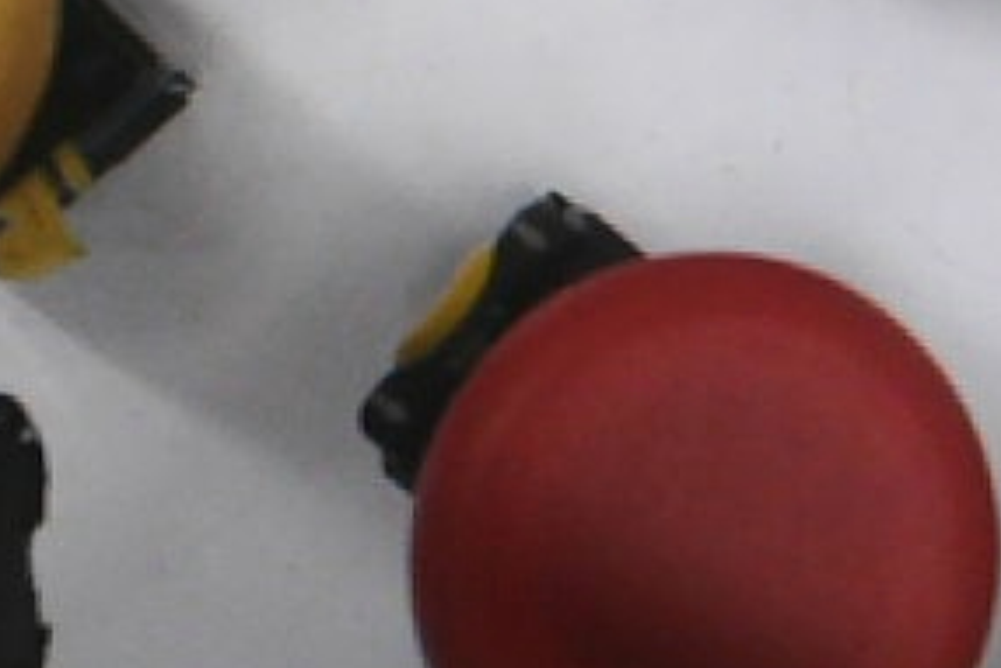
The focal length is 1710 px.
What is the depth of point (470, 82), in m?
0.181
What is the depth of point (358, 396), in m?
0.178
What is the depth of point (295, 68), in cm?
17.8
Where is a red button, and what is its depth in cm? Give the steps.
Pixel: (708, 543)
Edges: (414, 556), (995, 556)
Size in the image = 995 - 414 = 581 px
Physical size ~ 3.8 cm
Depth = focal length * physical size / size in the image = 1710 * 3.8 / 581 = 11.2 cm
